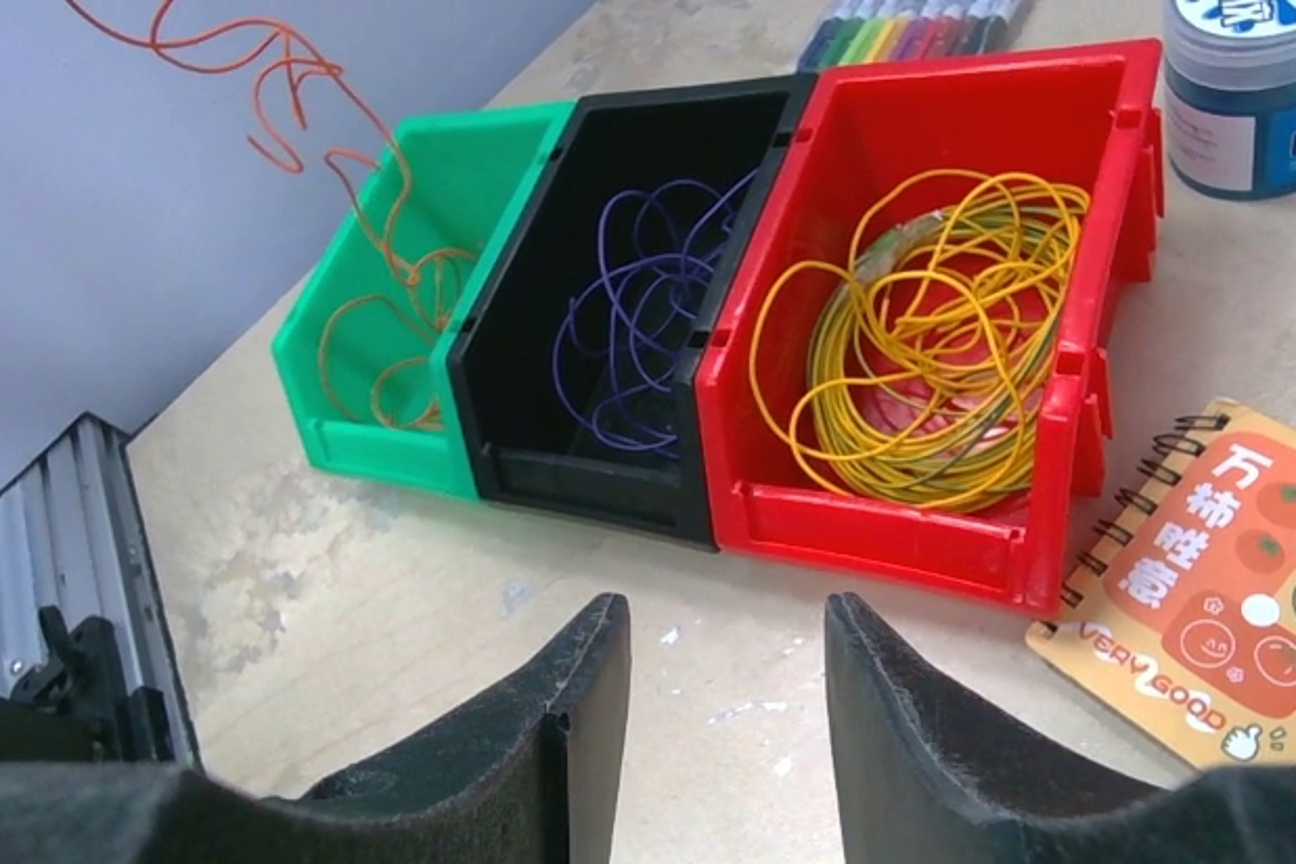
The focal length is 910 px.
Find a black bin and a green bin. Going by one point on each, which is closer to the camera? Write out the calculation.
Black bin: pixel (578, 413), depth ≈ 40.5 cm
Green bin: pixel (474, 151), depth ≈ 45.2 cm
Compare the depths: 40.5 < 45.2
Answer: black bin
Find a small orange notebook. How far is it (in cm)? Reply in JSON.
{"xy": [1269, 559], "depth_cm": 26.8}
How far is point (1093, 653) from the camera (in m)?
0.28
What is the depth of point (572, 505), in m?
0.36
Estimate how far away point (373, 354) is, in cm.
45.9
